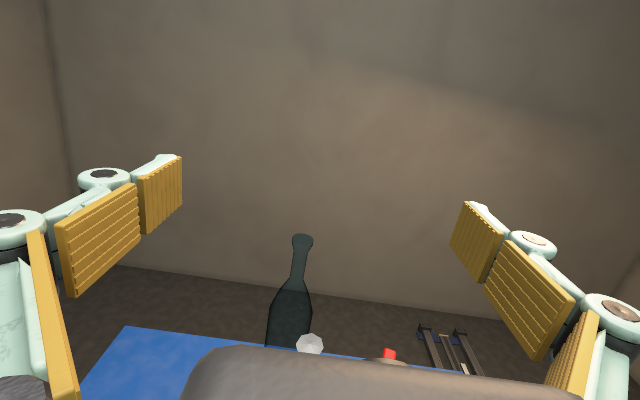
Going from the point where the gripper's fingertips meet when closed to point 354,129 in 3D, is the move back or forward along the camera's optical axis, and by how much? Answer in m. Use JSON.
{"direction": "forward", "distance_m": 1.534}

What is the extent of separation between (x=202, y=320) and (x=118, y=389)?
117.6 cm

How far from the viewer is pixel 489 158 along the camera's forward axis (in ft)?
5.862

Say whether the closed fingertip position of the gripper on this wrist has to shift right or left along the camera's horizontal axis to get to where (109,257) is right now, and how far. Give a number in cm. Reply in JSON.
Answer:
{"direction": "left", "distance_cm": 9.2}

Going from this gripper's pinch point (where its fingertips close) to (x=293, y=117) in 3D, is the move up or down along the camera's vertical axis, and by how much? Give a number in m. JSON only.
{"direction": "up", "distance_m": 0.443}

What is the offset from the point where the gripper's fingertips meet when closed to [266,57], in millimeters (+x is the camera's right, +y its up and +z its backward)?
(-269, 714, -1403)

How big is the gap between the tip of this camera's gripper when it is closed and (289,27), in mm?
1593

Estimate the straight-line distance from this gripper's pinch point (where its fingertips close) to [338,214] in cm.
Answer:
174.0

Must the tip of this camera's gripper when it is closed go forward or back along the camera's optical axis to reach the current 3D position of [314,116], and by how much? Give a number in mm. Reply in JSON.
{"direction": "forward", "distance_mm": 1511}

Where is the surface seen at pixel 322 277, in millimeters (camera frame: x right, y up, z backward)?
(17, -512, -2122)

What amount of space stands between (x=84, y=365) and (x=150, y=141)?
113.3cm

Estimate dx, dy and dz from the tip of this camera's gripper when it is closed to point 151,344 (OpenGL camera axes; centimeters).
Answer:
(-41.9, -35.7, -59.2)

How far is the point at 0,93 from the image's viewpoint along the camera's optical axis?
140.0 cm

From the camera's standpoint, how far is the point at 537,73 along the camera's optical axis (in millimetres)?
1612

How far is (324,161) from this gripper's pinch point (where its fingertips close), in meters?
1.622

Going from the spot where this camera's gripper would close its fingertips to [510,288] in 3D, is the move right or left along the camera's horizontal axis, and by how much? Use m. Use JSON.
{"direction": "right", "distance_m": 0.087}

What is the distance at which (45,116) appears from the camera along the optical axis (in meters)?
1.649

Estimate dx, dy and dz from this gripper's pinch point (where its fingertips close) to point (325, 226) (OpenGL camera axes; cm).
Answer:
(3.3, -16.2, -176.8)

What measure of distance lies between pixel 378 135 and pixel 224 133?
0.842 m

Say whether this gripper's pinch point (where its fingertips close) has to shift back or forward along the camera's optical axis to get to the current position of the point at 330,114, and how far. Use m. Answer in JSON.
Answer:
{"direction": "forward", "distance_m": 1.505}
